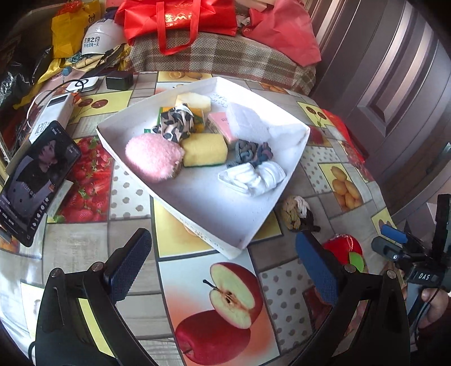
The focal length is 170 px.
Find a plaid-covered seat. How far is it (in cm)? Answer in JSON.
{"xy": [220, 56], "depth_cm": 48.1}
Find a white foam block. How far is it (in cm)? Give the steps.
Position in the image: (246, 122)
Edge pixels: (226, 117), (269, 133)
Span in pixels = sqrt((269 - 226)**2 + (133 - 117)**2) = 46 px
Physical span ~ 6.7 cm
Depth = focal length * physical span / span in pixels = 170 * 6.7 / 46 = 24.8 cm
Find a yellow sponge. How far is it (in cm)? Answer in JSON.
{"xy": [204, 149], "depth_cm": 21.8}
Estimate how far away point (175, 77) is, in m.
0.387
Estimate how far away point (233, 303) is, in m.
0.150
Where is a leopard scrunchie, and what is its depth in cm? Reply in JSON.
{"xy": [175, 124], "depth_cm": 19.5}
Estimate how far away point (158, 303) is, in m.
0.132
